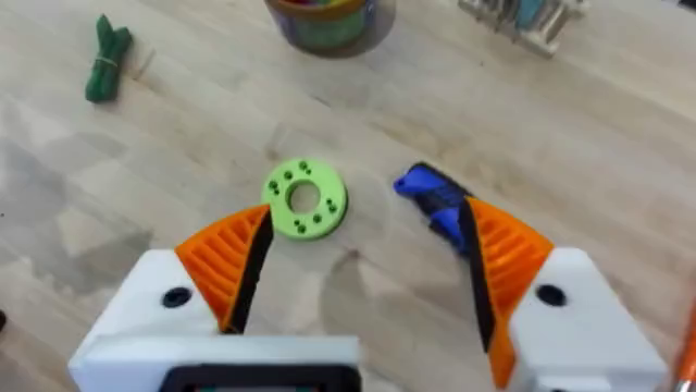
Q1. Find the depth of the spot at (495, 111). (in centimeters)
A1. 45.4 centimeters.

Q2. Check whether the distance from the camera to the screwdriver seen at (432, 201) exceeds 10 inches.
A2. Yes.

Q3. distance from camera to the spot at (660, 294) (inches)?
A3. 15.8 inches.

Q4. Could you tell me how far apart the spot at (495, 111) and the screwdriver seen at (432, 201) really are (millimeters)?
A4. 142 millimeters.

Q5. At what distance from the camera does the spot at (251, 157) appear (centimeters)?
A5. 45.4 centimeters.

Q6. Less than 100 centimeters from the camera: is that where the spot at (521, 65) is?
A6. Yes.

